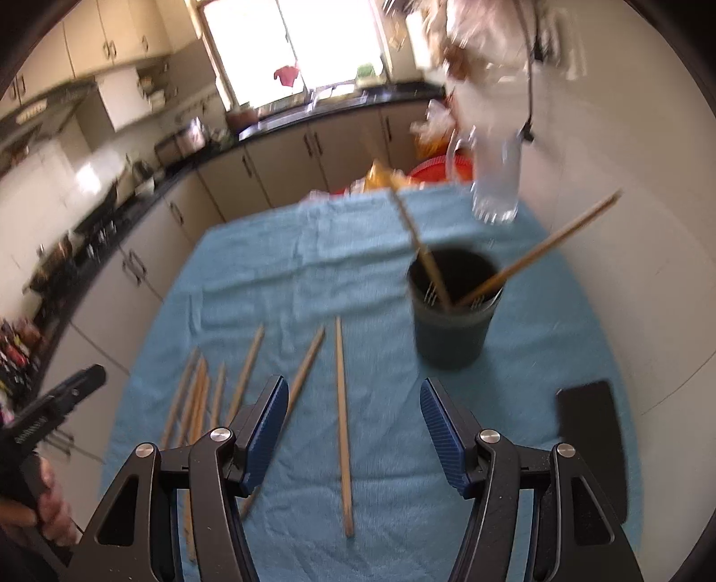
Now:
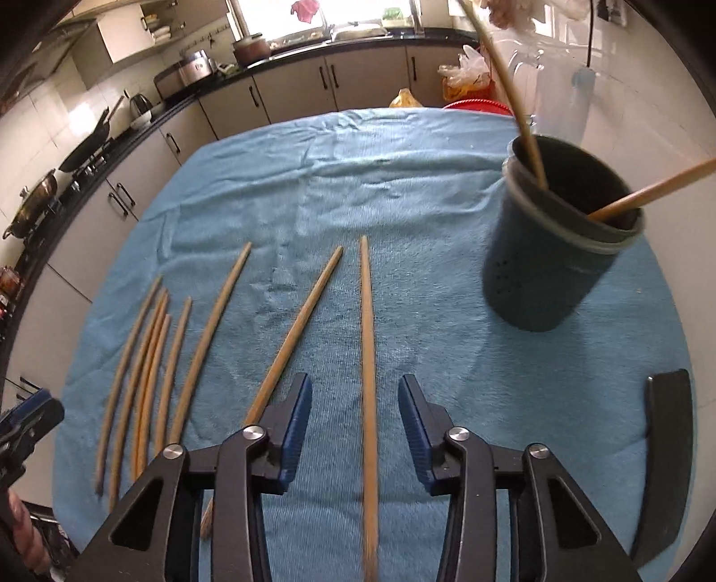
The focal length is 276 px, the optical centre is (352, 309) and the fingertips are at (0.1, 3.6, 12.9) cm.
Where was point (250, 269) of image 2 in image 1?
[265, 344]
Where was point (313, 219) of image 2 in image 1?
[304, 305]
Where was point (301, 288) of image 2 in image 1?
[299, 355]
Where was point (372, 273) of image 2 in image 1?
[344, 342]
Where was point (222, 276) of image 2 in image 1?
[245, 349]
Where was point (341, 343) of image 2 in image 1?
[326, 389]
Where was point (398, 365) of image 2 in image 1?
[360, 399]
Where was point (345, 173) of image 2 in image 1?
[325, 265]
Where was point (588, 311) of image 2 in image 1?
[500, 350]
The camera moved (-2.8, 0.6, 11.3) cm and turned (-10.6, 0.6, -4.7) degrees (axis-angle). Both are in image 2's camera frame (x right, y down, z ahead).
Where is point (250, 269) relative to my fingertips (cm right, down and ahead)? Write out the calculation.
Match in image 1: (265, 344)
Lens distortion: too large to triangulate
Depth by eye ≈ 21.9 cm
Right of the camera ≈ -8.6 cm
Down from the camera ≈ -3.4 cm
Offset = (right, down, depth) - fingertips = (-8.6, -3.4, 21.9) - (0.1, 3.6, 12.9) = (-8.7, -7.0, 9.0) cm
Is that point where the fingertips would close? no
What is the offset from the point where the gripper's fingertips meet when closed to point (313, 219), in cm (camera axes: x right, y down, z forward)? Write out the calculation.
Match in image 1: (304, 305)
Lens distortion: too large to triangulate
Depth by eye ≈ 23.8 cm
Right of the camera ≈ -3.6 cm
Down from the camera ≈ -8.2 cm
Offset = (right, down, depth) - fingertips = (-3.6, -8.2, 23.8) - (0.1, 3.6, 12.9) = (-3.7, -11.8, 10.9) cm
Is that point where the fingertips would close? no
